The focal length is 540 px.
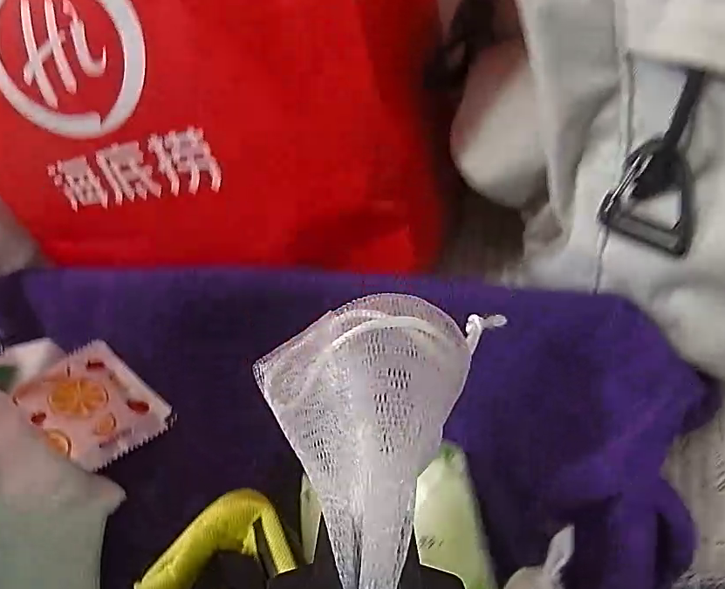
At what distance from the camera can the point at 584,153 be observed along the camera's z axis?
17.2 centimetres

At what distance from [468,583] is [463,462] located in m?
0.038

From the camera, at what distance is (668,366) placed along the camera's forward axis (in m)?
0.151

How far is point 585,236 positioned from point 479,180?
1.80 inches

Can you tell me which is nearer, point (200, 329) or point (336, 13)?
point (336, 13)

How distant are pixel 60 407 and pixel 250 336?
9.1 centimetres

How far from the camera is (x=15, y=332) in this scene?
262 mm

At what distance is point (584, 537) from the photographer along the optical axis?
13.2 cm

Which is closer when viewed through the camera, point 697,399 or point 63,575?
point 697,399

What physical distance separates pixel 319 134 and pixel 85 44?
0.095 meters

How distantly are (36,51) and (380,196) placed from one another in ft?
0.492

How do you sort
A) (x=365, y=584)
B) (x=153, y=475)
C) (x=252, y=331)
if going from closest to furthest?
(x=365, y=584) < (x=153, y=475) < (x=252, y=331)

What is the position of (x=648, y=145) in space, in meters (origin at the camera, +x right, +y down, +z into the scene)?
(0.090, -0.051, 0.151)

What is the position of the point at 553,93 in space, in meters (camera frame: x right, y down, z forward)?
(0.063, -0.069, 0.164)

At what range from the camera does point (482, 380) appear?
189 mm

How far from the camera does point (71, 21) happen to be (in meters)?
0.156

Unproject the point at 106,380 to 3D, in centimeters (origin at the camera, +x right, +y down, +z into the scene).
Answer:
(-11.8, 3.6, 22.5)

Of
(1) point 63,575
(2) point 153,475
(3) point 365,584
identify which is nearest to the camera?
(3) point 365,584

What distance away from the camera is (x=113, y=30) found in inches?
6.22

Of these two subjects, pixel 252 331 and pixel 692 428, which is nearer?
pixel 692 428

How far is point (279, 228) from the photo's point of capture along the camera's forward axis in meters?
0.214

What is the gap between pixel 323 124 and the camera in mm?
177

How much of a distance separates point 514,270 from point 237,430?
143mm
